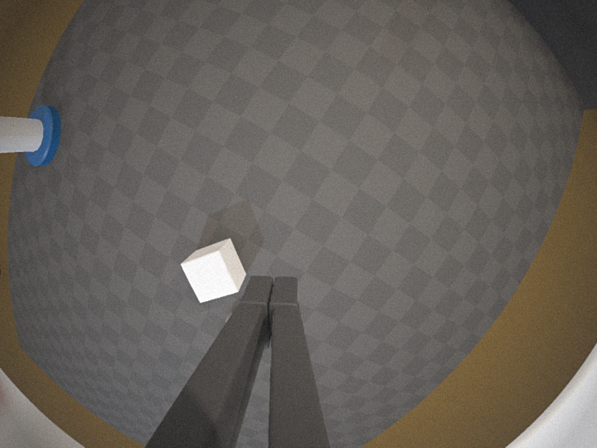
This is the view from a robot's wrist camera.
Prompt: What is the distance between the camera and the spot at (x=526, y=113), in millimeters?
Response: 224 millimeters

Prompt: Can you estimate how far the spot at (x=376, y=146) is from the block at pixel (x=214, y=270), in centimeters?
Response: 19.9 centimeters

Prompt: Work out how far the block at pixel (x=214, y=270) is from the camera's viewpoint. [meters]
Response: 0.219 meters

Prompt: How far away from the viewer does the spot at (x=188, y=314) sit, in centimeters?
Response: 27.8 centimeters

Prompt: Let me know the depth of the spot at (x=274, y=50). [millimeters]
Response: 215 millimeters

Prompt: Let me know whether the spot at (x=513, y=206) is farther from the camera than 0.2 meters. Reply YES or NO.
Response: YES

